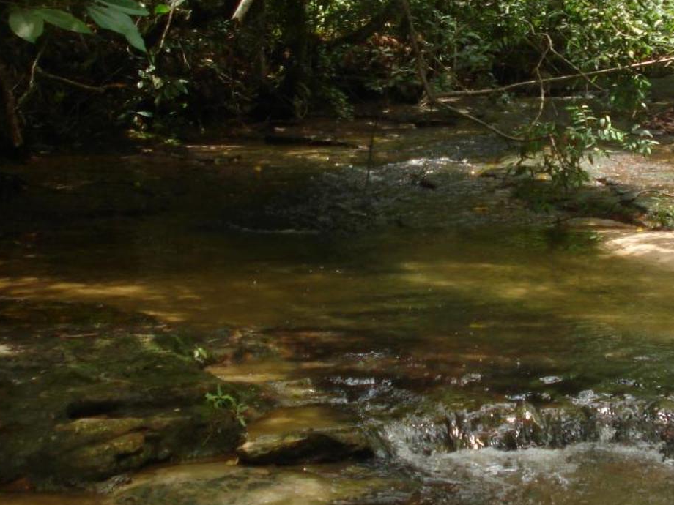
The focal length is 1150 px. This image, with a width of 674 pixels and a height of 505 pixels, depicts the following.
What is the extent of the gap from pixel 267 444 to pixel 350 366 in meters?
1.05

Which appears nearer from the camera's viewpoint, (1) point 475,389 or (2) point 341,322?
(1) point 475,389

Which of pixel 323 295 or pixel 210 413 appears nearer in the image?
pixel 210 413

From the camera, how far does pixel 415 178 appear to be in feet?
36.9

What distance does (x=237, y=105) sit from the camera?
14.2 metres

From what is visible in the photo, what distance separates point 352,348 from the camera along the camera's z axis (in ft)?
19.7

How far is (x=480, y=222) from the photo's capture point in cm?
949

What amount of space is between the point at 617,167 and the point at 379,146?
2609 millimetres

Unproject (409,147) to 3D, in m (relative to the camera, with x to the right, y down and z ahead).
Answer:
(0.82, -1.18, 12.86)

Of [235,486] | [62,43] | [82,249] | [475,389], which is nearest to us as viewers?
[235,486]

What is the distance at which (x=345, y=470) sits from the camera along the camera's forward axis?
469cm

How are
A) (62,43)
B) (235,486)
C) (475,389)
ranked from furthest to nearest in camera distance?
1. (62,43)
2. (475,389)
3. (235,486)

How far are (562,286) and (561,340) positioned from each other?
4.11ft

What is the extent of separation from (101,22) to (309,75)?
38.8ft

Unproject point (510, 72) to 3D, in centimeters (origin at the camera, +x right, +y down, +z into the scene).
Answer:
(253, -263, 1663)

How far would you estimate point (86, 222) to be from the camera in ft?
30.1

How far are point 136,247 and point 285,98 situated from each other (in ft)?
20.8

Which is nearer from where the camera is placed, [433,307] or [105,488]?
[105,488]

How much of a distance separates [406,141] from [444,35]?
5.73 m

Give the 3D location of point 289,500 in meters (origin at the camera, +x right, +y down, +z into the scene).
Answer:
(-0.17, 0.92, 4.35)

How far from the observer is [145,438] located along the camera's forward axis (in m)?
4.73

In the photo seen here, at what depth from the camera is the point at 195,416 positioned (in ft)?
16.0

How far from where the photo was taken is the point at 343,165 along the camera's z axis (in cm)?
1178
